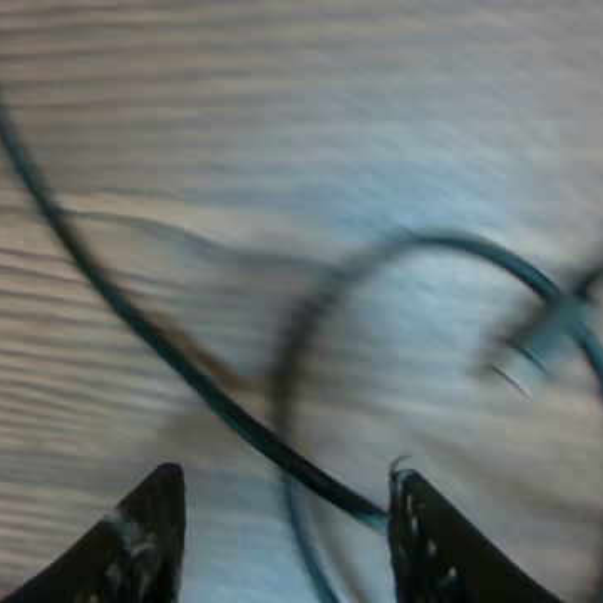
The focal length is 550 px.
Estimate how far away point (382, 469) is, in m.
0.147
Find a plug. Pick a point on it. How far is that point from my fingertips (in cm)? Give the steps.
Where the fingertips would meet: at (287, 495), depth: about 9.5 cm
Plug: at (543, 344), depth: about 14.7 cm
Forward = object depth - fingertip depth = 14.7 - 9.5 = 5.2 cm
Right of the fingertips: about 6.9 cm
Down from the fingertips: about -2.2 cm
Straight-line distance = sqrt(forward^2 + right^2 + down^2) = sqrt(5.2^2 + 6.9^2 + (-2.2)^2) = 8.9 cm
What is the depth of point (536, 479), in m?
0.146
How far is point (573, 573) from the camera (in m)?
0.145
